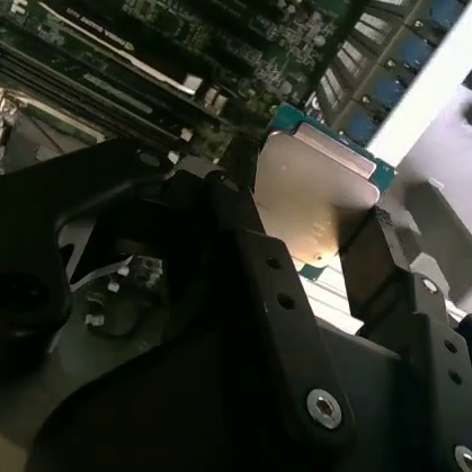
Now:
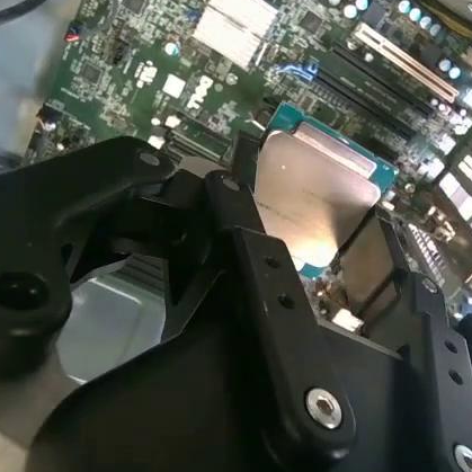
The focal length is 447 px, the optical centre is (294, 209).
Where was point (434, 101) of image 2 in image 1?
[281, 2]
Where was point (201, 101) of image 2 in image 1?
[25, 5]
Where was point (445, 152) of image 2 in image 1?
[309, 68]
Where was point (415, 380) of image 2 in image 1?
on the gripper
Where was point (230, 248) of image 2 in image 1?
on the gripper
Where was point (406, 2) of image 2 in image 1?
out of view
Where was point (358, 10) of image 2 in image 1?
out of view
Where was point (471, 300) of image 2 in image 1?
hidden
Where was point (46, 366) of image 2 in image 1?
on the gripper
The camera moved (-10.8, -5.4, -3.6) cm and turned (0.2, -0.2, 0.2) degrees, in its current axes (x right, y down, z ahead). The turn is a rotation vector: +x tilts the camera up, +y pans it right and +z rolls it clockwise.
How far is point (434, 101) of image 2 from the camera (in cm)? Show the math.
Same point in image 1: (281, 2)
Lens distortion: small
With the camera's turn undone = (281, 2) rotated by (-0.2, 0.2, -0.2) degrees = (282, 4)
Shift in x = 282 - 434 = -152 px
Pixels from centre = 282 - 294 = -12 px
Depth = (focal length × move right - pixels from centre × move ahead) / shift = (447 × (-10.8) - (-12) × (-3.6)) / (-152) = (-4827.6 - 43.2) / (-152) = -4870.8 / (-152) = 32.0 cm
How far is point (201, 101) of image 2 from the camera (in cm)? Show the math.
Same point in image 1: (25, 5)
Lens distortion: small
With the camera's turn undone = (25, 5) rotated by (-0.2, 0.2, -0.2) degrees = (27, 8)
Shift in x = 27 - 201 = -174 px
Pixels from centre = 27 - 294 = -267 px
Depth = (focal length × move right - pixels from centre × move ahead) / shift = (447 × (-10.8) - (-267) × (-3.6)) / (-174) = (-4827.6 - 961.2) / (-174) = -5788.8 / (-174) = 33.3 cm
